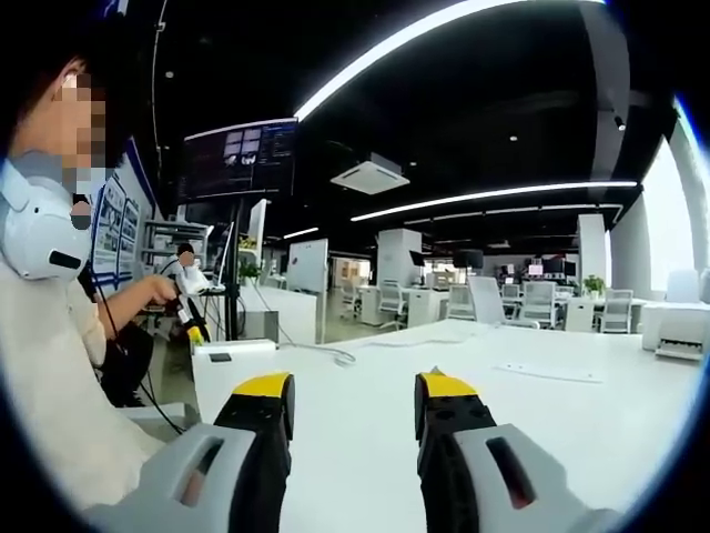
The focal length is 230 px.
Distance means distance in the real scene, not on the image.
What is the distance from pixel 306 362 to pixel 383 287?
3720 mm

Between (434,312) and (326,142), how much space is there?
3.066 metres

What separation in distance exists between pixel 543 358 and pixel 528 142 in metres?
3.096

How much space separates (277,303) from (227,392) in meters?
1.720

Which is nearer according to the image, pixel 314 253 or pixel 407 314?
pixel 314 253

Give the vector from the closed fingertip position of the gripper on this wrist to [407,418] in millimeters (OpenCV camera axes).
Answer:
(68, 164, 162)

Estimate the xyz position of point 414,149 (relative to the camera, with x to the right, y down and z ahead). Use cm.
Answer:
(84.9, -170.7, 292.2)

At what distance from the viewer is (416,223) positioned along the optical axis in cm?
493.4

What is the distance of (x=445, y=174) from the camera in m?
3.524

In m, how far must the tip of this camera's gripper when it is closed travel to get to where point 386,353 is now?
0.515

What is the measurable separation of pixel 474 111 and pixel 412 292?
2.844m

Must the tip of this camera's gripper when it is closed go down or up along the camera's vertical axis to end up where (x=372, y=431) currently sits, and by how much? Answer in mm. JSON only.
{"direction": "down", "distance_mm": 159}

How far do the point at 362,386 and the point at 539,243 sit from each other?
569.8cm

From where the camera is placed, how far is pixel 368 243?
196.85 inches

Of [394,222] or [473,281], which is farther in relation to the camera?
[394,222]

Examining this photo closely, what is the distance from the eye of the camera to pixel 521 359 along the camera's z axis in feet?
1.585

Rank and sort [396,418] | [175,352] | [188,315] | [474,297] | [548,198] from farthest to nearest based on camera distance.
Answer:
1. [548,198]
2. [175,352]
3. [474,297]
4. [188,315]
5. [396,418]

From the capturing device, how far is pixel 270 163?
0.822 metres

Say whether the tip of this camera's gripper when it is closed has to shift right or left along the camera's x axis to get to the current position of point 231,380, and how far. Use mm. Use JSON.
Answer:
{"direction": "left", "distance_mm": 239}

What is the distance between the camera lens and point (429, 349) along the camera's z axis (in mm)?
643

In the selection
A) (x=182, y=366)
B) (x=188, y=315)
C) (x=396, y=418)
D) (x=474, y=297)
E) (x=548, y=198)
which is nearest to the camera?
(x=396, y=418)

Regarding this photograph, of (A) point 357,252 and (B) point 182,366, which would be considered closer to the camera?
(B) point 182,366

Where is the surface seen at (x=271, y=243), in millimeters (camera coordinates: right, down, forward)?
(-1857, -587, 4984)

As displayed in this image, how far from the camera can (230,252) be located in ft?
3.083

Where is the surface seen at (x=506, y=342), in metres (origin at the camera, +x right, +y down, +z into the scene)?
(0.531, 0.253, 0.663)

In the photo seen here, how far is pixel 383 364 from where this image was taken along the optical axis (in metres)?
0.521

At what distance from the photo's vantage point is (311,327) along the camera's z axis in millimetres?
2162
